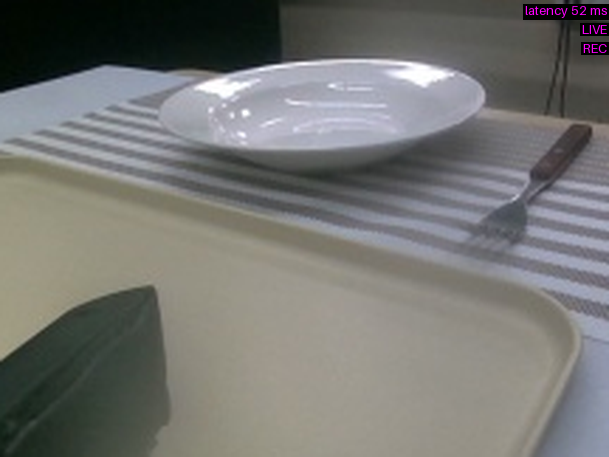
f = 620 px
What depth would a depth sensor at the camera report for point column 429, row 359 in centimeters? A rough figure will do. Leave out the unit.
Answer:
21
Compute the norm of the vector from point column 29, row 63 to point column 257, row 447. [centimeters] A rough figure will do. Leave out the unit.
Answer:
90
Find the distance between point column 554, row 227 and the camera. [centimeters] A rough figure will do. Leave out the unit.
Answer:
30
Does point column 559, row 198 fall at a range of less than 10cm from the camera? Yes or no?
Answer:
no
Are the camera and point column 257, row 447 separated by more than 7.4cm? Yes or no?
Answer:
yes
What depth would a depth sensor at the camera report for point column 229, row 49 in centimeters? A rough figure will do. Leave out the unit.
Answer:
134
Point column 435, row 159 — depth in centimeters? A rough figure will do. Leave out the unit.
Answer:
39
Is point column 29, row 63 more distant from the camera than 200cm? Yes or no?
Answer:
no
